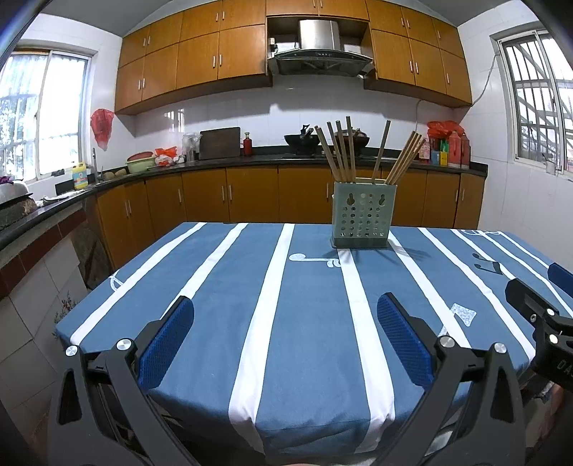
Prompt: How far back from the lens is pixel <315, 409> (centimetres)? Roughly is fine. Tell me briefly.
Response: 15 centimetres or so.

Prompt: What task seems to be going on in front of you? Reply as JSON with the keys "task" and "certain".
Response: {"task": "possibly handling the sticks or the holder on the table", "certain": false}

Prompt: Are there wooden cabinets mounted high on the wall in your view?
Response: Yes, there are.

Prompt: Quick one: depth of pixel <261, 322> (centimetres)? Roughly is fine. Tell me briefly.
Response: Roughly 27 centimetres.

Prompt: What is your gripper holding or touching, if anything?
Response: My gripper doesn't appear to be holding anything.

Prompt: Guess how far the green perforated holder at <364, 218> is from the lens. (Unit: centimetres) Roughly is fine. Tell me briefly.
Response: Its depth is about 44 centimetres.

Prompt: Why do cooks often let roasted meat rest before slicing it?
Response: Resting helps the meat keep more of its juices when it is cut.

